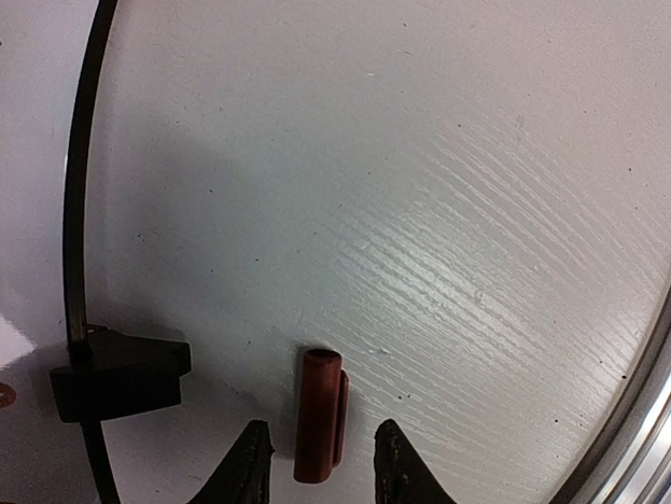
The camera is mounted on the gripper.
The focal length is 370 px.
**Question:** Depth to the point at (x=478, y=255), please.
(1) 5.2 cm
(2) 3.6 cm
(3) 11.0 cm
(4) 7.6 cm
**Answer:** 3

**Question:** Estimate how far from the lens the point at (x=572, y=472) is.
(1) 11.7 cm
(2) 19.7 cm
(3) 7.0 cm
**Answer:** 1

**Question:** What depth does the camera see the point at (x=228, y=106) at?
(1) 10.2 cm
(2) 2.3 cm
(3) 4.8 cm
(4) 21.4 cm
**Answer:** 1

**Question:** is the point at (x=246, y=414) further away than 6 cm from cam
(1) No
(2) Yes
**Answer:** 2

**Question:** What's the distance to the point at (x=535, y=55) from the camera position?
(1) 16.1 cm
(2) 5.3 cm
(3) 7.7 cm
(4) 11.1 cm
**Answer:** 4

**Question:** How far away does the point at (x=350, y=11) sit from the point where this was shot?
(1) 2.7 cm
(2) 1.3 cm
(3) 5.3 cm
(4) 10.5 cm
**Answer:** 4

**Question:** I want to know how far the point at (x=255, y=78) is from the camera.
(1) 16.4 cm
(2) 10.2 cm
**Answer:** 2

